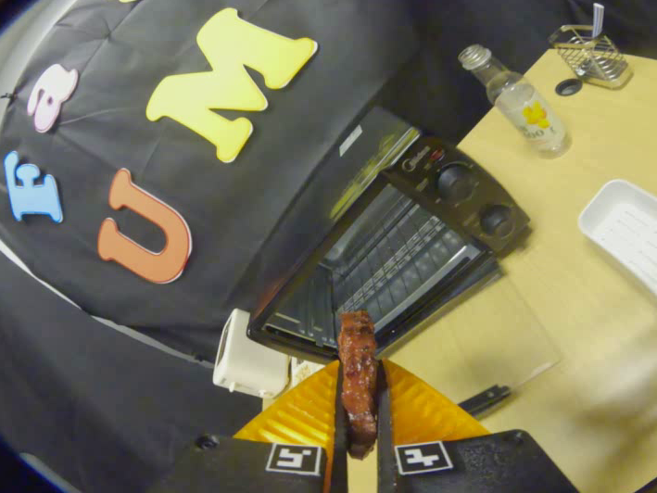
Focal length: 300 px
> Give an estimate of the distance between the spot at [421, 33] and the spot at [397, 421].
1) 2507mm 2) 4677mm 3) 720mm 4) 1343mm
3
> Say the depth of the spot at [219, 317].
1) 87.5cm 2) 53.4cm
1
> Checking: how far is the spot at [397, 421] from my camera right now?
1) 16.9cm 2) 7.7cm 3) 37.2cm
2
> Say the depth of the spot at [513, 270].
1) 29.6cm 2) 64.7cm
1
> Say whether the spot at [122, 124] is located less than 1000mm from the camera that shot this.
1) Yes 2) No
1
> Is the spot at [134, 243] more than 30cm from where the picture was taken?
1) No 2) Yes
2
